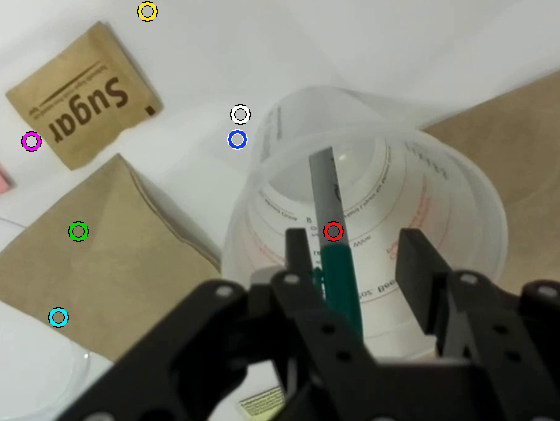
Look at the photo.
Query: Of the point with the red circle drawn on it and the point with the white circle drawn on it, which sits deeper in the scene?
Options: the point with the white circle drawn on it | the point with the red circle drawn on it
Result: the point with the white circle drawn on it
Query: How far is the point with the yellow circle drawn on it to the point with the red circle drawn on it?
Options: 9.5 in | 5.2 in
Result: 5.2 in
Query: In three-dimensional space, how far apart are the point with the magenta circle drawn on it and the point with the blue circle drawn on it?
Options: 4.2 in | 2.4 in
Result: 4.2 in
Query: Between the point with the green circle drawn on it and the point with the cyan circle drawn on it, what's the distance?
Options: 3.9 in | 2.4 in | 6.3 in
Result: 2.4 in
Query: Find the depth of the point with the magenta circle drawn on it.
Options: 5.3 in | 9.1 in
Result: 9.1 in
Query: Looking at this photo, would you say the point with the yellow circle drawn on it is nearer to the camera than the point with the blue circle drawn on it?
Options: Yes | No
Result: Yes
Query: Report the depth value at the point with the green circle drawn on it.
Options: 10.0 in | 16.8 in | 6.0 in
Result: 10.0 in
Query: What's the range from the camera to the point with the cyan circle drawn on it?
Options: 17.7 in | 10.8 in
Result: 10.8 in
